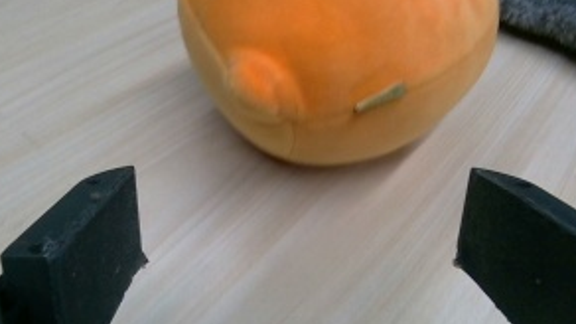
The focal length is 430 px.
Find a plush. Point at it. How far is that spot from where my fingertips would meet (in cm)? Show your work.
Where the fingertips would meet: at (298, 190), depth ≈ 11.4 cm
Plush: at (338, 34), depth ≈ 14.7 cm
Forward = object depth − fingertip depth = 14.7 − 11.4 = 3.3 cm
Right of the fingertips ≈ 1.7 cm
Down from the fingertips ≈ -5.1 cm
Straight-line distance = √(forward² + right² + down²) = √(3.3² + 1.7² + (-5.1)²) = 6.3 cm
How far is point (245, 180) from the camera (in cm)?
21.2
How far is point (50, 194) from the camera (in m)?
0.21
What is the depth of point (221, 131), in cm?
23.6
